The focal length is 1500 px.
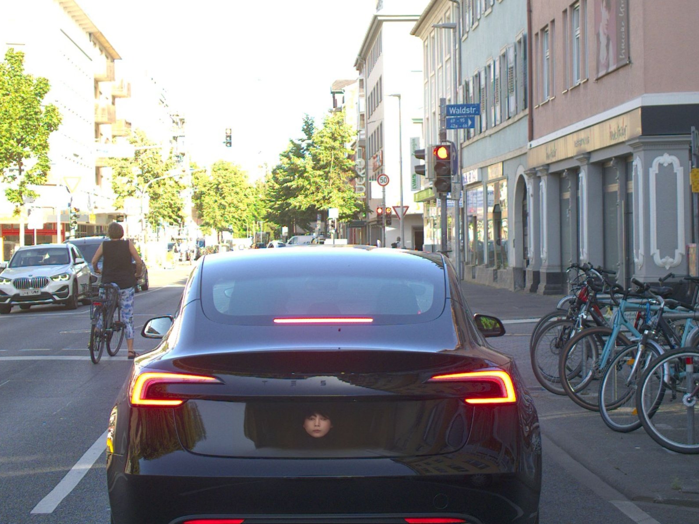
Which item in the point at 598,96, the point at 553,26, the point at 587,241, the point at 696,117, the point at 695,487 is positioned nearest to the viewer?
the point at 695,487

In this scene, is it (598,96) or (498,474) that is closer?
(498,474)

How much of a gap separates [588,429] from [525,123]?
32.1 metres

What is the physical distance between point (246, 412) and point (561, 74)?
3332 centimetres

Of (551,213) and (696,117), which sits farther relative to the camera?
(551,213)

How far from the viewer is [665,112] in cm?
2719

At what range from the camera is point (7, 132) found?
45.1m

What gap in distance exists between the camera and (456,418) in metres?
5.78

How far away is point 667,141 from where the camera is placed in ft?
89.3

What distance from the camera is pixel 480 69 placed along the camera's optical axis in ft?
175

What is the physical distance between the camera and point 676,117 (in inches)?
1069

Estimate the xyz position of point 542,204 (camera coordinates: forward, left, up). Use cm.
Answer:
(3934, -506, 151)

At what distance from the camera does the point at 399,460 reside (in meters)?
5.71

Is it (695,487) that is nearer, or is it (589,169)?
(695,487)

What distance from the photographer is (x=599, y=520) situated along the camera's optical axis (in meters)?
8.04

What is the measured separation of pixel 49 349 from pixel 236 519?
15.2 meters

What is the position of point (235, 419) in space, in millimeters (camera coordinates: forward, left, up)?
(5783, 441, -605)

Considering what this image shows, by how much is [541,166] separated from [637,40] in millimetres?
11878

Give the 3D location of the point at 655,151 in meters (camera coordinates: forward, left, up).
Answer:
(27.45, -5.58, 2.00)

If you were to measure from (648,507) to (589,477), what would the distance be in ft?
3.84

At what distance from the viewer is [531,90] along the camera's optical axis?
42.1 m

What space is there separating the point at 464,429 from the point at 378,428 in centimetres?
33

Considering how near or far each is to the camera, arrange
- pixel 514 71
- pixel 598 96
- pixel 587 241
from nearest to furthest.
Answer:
1. pixel 598 96
2. pixel 587 241
3. pixel 514 71
